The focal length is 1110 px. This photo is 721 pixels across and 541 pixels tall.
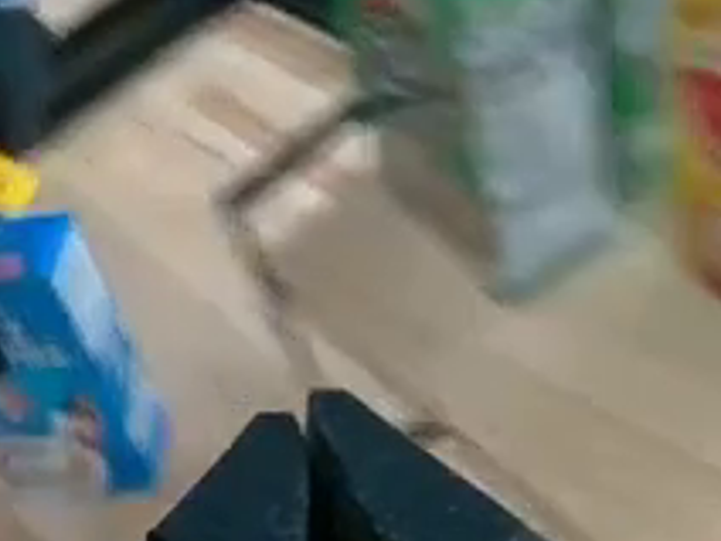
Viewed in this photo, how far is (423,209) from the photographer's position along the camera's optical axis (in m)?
0.37

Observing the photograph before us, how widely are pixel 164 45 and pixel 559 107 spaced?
0.50m

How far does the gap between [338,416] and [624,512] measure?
0.708 ft

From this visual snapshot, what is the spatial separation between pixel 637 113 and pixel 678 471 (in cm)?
10.6

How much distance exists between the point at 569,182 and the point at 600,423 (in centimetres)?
6.8

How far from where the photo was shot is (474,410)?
0.33m

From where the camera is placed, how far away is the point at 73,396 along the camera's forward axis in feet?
1.56

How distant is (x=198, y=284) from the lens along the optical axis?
1.952ft

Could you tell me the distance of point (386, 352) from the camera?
0.35 meters

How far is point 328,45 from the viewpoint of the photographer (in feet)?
2.32

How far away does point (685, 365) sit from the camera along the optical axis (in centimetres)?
32.0

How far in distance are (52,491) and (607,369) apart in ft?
1.00

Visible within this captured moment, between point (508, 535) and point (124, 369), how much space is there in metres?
0.43

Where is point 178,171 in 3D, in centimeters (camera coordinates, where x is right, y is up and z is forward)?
(-11.2, 6.0, 66.4)

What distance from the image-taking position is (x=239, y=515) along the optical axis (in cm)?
7.5

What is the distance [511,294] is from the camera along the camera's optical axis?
346 mm

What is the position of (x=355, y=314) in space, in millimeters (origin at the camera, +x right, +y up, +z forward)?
(-3, -14, 362)

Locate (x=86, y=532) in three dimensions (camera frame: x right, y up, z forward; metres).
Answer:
(-0.129, -0.123, 0.505)
